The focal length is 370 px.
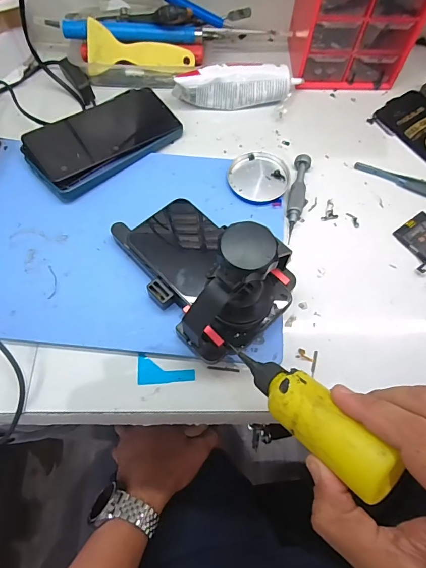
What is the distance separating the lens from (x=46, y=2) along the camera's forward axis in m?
0.45

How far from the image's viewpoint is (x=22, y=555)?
0.88 meters

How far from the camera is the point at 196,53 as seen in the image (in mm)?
441

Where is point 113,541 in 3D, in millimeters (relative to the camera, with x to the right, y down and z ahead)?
(-95, 246, 349)

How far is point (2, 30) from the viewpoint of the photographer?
1.403 feet

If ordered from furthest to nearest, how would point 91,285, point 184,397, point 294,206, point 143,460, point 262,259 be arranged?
point 143,460 > point 294,206 > point 91,285 > point 184,397 > point 262,259

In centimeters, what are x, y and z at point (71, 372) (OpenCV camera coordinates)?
(-11.8, 7.4, 30.7)

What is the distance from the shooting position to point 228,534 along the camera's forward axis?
0.41 m

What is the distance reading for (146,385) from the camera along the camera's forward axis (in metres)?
0.31

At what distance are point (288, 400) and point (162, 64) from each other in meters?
0.41

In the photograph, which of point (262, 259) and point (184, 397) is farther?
point (184, 397)

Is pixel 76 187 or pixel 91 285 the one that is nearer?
pixel 91 285

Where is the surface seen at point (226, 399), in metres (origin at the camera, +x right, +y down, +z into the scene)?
(0.011, 0.095, 0.301)

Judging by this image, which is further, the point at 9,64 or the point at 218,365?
the point at 9,64

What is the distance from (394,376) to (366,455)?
0.16m

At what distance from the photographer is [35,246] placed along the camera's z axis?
35.2cm

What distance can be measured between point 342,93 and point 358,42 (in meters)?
0.06

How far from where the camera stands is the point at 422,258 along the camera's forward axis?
358 mm

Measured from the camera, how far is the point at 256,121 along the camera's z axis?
43.9cm

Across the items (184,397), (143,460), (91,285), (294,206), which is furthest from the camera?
(143,460)

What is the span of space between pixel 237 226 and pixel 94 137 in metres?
0.63

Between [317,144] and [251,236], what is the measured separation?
25.3cm

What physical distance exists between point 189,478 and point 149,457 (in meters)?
0.05
